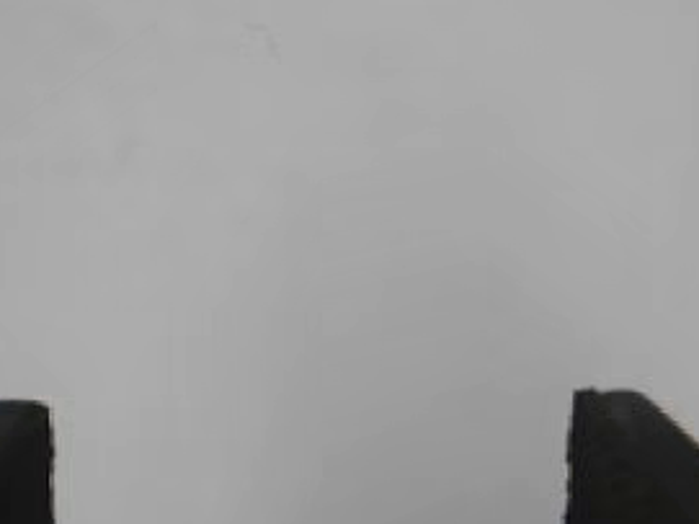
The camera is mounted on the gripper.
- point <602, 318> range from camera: 42 cm
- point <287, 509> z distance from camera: 38 cm
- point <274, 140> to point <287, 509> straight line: 14 cm
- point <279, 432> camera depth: 39 cm
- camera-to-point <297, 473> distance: 39 cm
